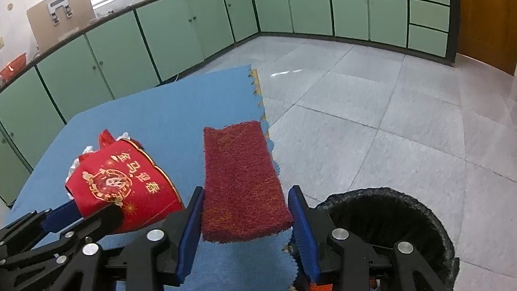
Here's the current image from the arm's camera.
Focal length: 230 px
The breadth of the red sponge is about 3.9 centimeters.
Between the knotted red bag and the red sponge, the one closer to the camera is the red sponge.
